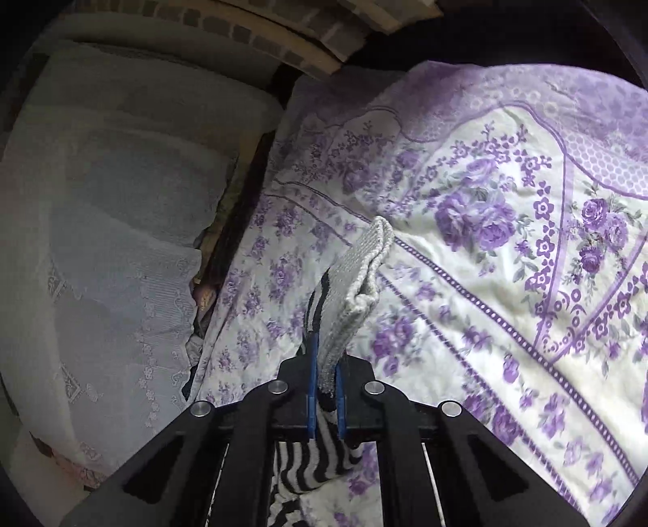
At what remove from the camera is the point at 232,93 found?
18.55 inches

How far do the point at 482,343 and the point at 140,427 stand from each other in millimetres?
1161

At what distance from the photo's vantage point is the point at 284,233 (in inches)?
15.15

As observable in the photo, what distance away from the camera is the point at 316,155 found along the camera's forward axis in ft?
1.159

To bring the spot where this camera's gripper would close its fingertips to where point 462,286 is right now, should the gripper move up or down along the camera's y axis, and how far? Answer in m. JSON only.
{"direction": "up", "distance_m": 0.030}

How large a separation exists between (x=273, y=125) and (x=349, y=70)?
26.0 cm

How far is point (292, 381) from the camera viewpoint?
8.0 centimetres

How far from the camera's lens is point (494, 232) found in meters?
0.130

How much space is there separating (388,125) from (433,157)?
106 millimetres

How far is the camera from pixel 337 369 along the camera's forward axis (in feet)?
0.281

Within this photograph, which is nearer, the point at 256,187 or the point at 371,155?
the point at 371,155

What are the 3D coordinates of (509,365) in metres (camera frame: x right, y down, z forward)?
(0.100, 0.049, 0.102)

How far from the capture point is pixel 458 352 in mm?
133

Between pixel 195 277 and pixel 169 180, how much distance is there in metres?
0.261

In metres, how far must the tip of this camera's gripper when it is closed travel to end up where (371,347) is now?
0.080

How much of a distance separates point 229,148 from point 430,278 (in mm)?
578

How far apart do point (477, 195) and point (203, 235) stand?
0.585m

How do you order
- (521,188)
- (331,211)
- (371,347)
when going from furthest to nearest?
(331,211) > (371,347) > (521,188)

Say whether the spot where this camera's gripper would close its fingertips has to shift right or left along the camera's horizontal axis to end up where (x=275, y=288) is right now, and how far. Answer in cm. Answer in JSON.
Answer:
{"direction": "left", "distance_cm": 8.1}

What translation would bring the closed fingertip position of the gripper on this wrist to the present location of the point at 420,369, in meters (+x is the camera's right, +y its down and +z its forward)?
(0.063, 0.026, 0.022)

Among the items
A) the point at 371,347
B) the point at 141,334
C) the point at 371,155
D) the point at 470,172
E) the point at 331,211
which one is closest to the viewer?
the point at 470,172

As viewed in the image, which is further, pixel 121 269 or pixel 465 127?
pixel 121 269

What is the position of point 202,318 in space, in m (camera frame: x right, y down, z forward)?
(-0.357, 0.121, 0.652)

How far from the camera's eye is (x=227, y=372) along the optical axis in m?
0.471

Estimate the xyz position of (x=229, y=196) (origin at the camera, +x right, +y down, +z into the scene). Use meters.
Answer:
(-0.239, -0.196, 0.562)

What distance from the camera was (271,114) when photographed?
514 millimetres

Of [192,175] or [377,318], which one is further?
[192,175]
